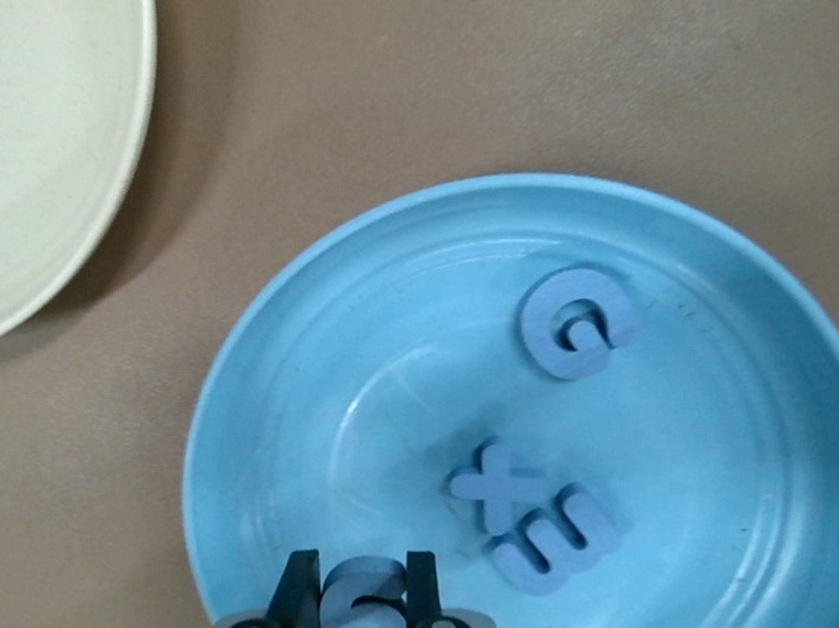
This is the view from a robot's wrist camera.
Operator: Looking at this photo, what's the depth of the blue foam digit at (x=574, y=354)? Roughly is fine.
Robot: About 17 centimeters
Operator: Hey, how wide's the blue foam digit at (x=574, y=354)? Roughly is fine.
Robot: About 3 centimeters
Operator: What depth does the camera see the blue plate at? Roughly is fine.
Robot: About 18 centimeters
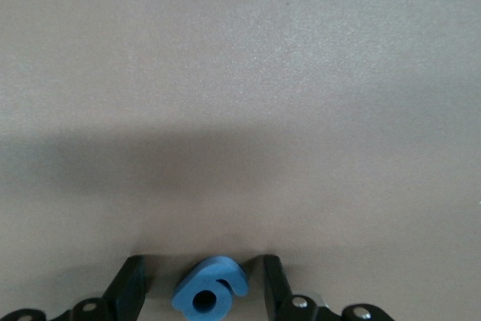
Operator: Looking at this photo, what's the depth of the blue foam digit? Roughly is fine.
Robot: About 14 centimeters
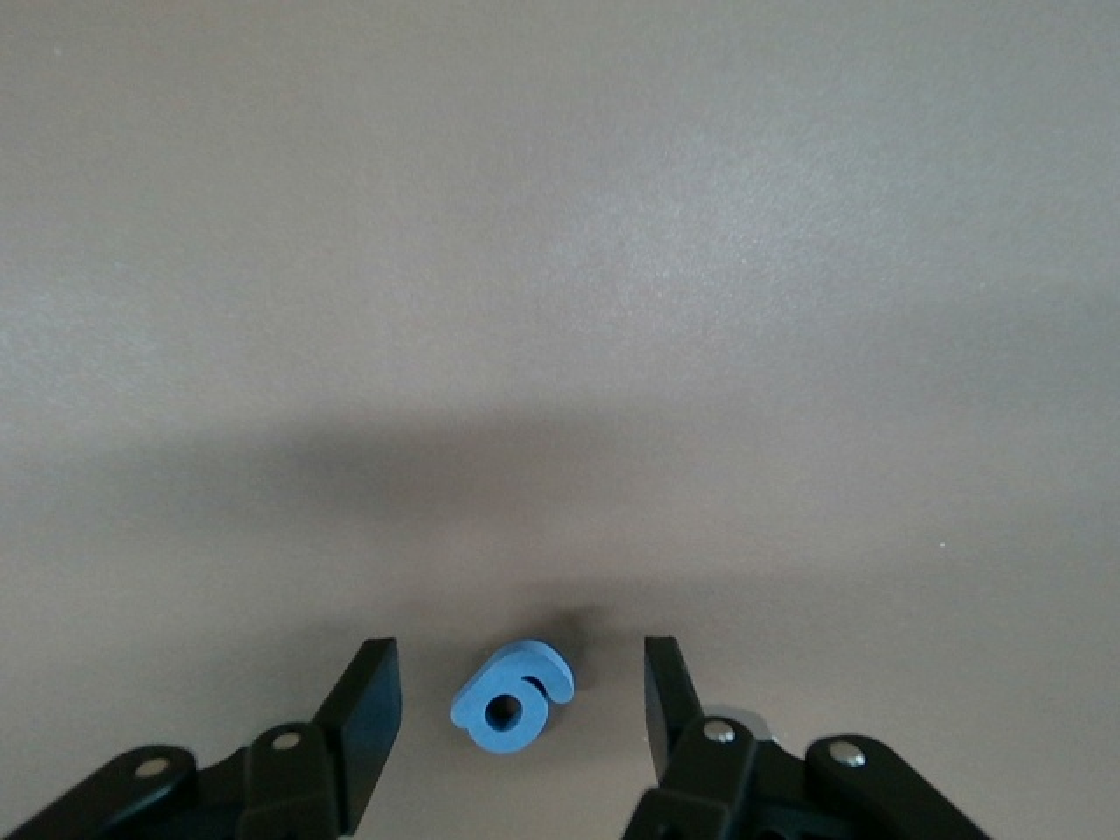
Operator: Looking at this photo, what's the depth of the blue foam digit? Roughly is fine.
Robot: About 18 centimeters
